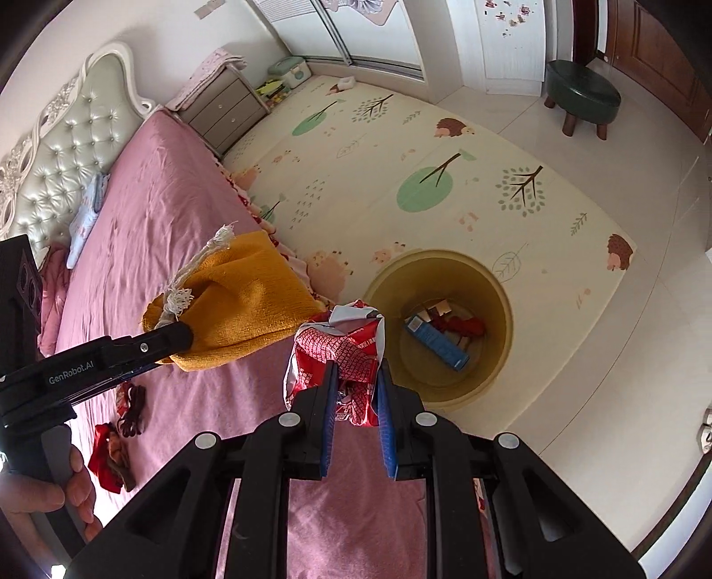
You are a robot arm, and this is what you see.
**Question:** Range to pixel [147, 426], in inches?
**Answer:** about 11.8 inches

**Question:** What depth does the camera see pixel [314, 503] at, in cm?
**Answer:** about 19.3 centimetres

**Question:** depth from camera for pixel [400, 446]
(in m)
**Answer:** about 0.070 metres

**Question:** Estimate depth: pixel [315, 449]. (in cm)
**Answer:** about 6.8 centimetres

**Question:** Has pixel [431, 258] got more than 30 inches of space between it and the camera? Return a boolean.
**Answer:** false

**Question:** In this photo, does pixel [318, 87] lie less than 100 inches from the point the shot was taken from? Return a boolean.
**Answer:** true

